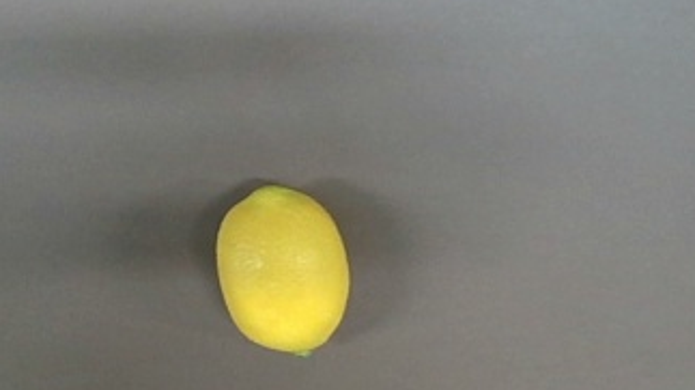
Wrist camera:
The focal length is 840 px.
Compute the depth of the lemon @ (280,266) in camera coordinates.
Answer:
Its depth is about 0.369 m.
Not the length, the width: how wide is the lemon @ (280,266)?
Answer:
Approximately 0.061 m.
